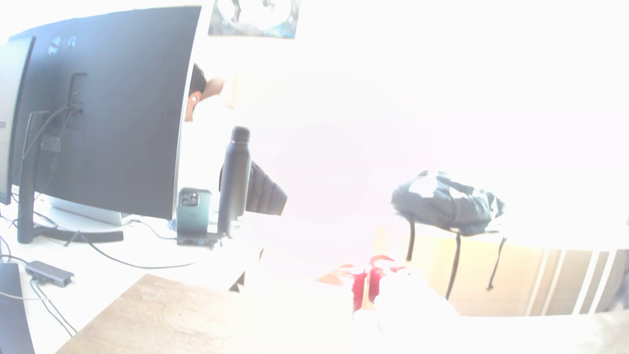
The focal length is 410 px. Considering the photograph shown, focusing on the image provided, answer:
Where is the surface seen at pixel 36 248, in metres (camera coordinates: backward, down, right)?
(-0.475, 0.105, -0.481)

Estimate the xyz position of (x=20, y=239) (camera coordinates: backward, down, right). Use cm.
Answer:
(-47.4, 9.4, -53.2)

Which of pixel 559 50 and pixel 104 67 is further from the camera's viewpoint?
pixel 559 50

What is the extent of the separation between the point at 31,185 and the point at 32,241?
0.097m

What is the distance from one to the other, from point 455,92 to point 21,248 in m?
1.185

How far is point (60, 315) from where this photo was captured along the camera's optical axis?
34.7cm

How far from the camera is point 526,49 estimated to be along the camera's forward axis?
1108 mm

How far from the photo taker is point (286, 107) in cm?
116.4

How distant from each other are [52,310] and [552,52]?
1465mm

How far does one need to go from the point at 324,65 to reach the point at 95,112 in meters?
0.728

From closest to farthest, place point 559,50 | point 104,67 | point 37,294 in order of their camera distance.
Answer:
1. point 37,294
2. point 104,67
3. point 559,50

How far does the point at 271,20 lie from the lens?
3.692 ft

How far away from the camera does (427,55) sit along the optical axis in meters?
1.127

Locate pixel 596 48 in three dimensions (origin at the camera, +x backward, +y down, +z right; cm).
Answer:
(-108.8, -51.4, 99.5)

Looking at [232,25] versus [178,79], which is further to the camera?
[232,25]

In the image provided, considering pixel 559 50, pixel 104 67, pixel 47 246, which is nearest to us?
pixel 47 246

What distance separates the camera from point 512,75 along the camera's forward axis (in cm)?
112.5

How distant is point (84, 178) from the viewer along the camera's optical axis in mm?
582

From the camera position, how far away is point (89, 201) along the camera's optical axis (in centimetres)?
59.0

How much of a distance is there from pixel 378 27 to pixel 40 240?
1.052 metres

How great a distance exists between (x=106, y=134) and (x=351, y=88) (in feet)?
2.458

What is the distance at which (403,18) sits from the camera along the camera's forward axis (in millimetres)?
1109

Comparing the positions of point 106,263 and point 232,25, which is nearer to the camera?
point 106,263
